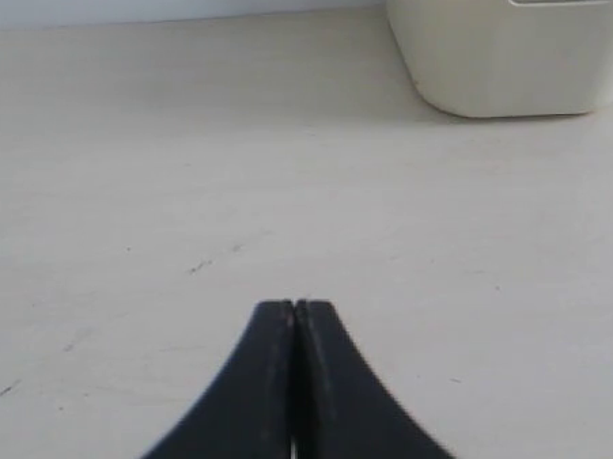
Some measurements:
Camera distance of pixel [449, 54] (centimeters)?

46.5 centimeters

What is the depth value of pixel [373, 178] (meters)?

0.439 meters

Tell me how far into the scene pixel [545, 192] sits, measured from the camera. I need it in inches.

16.8 inches

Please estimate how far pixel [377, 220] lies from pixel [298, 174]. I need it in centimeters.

6.9 centimeters

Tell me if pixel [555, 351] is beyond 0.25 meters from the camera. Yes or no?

yes

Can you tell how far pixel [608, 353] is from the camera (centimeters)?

33.1 centimeters

